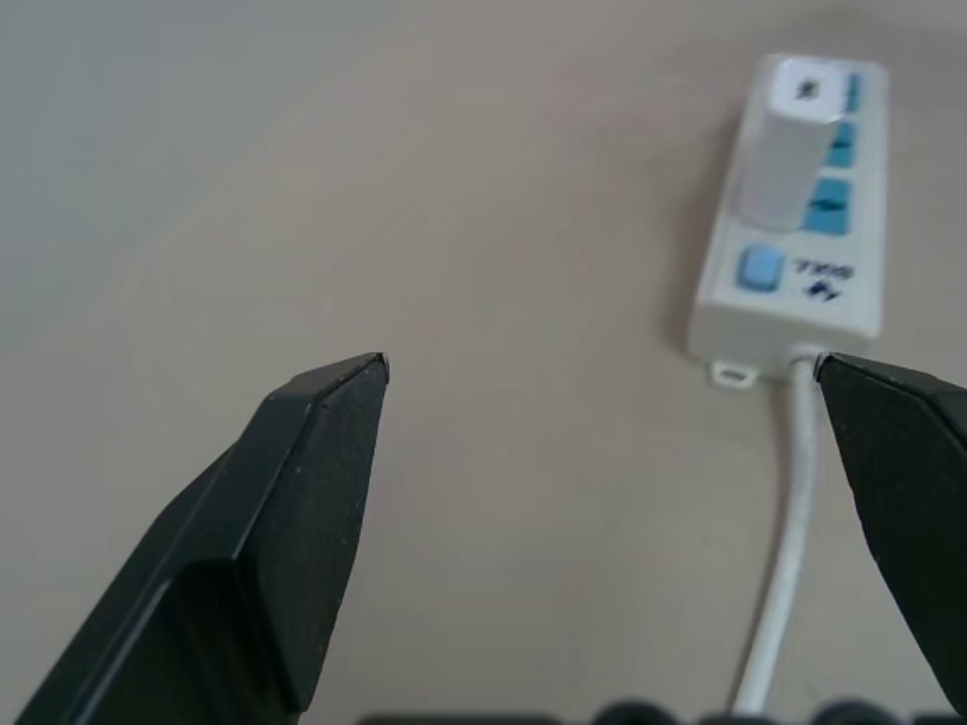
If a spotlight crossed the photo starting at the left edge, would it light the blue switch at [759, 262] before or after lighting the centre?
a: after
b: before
a
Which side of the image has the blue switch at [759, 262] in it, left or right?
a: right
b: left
a
